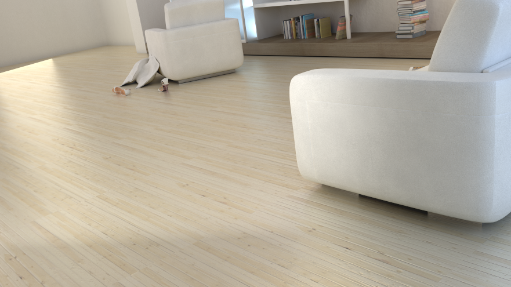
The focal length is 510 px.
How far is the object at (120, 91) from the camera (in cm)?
550.7
